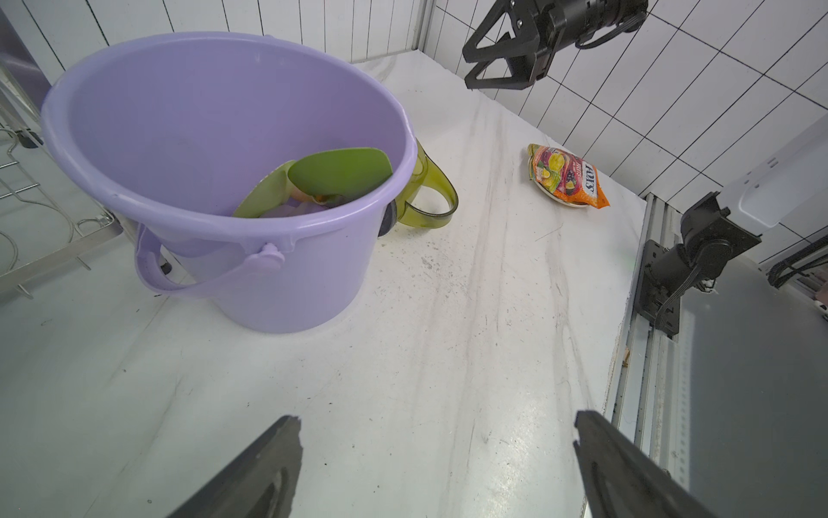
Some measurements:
Tell the distance of the fingers tips to the bright green blade near column 349, row 171.
=> roughly 17.0 cm
fingers -> the bucket near column 177, row 115: lateral, vertical, depth?
=> left 18.6 cm, up 8.1 cm, forward 17.6 cm
